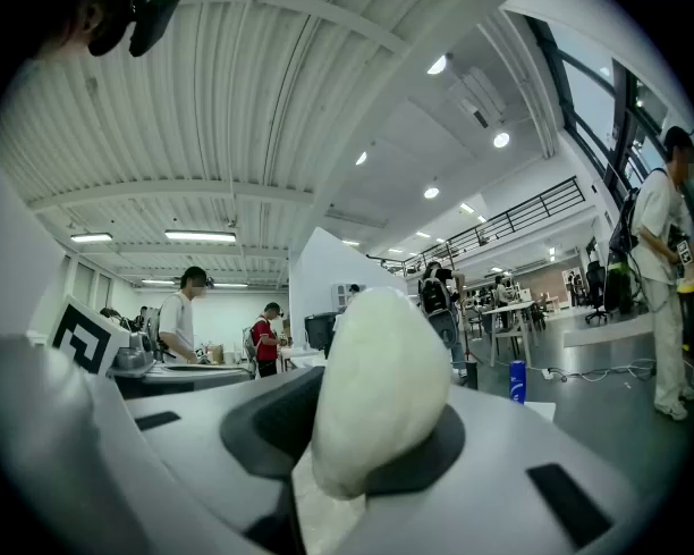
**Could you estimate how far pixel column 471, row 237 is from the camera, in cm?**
Pixel column 471, row 237 sits about 576.5 centimeters away.

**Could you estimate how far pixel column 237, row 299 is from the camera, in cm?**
Pixel column 237, row 299 sits about 469.1 centimeters away.

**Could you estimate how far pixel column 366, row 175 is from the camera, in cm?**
Pixel column 366, row 175 sits about 541.1 centimeters away.

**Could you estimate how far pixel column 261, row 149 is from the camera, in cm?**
Pixel column 261, row 149 sits about 142.0 centimeters away.

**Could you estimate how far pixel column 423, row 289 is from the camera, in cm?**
Pixel column 423, row 289 sits about 198.9 centimeters away.

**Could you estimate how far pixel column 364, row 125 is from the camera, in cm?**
Pixel column 364, row 125 sits about 115.2 centimeters away.

